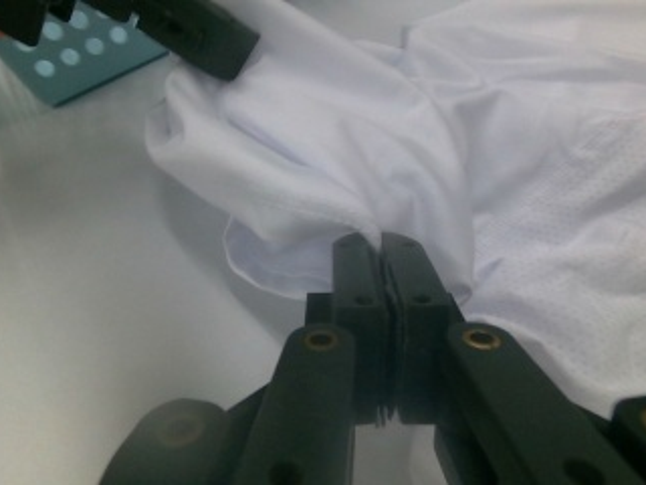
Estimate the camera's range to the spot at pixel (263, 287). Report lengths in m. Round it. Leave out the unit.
0.16
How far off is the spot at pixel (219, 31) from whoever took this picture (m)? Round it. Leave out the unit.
0.16
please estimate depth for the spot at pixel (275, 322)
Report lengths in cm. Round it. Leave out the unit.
16
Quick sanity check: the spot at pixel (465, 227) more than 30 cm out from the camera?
No
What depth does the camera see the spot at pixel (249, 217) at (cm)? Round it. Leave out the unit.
13
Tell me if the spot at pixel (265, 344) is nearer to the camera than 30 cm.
Yes
